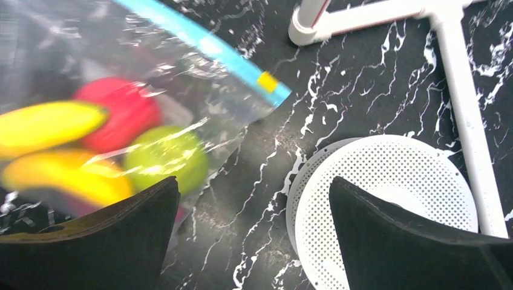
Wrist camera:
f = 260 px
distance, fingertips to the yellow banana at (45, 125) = 7.0in
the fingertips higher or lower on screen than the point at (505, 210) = higher
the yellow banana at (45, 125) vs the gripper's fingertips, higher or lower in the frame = higher
